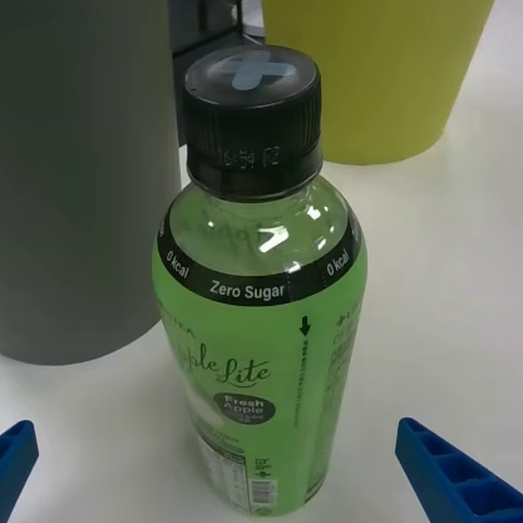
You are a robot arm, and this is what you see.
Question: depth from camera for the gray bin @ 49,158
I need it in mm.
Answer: 201

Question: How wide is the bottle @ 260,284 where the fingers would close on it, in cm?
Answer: 5.7

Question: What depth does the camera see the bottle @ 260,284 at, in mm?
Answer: 118

